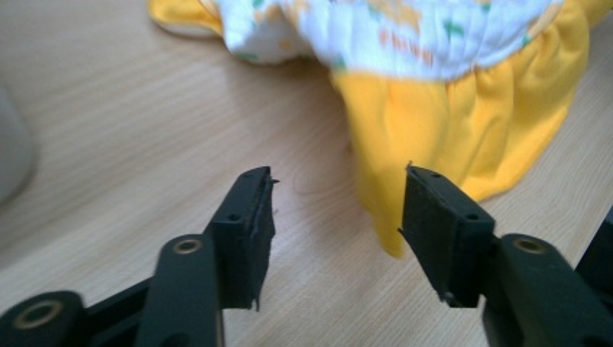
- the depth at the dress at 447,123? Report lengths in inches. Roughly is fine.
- Roughly 6 in
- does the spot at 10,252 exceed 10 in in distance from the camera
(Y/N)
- N
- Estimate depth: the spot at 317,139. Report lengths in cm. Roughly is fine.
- Roughly 19 cm
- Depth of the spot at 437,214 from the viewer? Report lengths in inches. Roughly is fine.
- Roughly 3 in
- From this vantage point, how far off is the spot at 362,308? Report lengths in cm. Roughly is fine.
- Roughly 14 cm
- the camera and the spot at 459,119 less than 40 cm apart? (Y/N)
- Y
